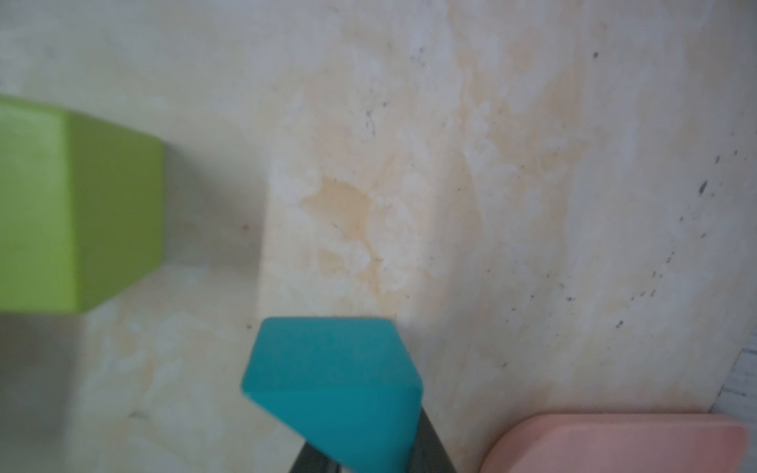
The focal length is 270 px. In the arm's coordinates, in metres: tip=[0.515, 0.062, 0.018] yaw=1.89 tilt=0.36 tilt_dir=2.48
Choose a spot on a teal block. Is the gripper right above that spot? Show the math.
Teal block: pixel (340, 411)
Where the gripper would land: (371, 393)
Gap right in the image: about -0.017 m
Gap up in the image: about 0.023 m, after correcting for the viewing angle (in raw pixels, the point is below the landing spot)
Image right, in the arm's axes = (cos(yaw), sin(yaw)) = (cos(1.89), sin(1.89)) = (-0.314, 0.949)
Image up, in the arm's axes = (-sin(yaw), cos(yaw)) = (-0.949, -0.314)
Move = gap right * image right + gap up * image up = -0.017 * (-0.314, 0.949) + 0.023 * (-0.949, -0.314) = (-0.016, -0.023) m
Target = tip + move = (0.515, 0.062) + (-0.016, -0.023) = (0.499, 0.039) m
Length of the move = sqrt((-0.016)^2 + (-0.023)^2) = 0.028 m
Lined up (within 0.02 m)? 0.028 >= 0.02, so no
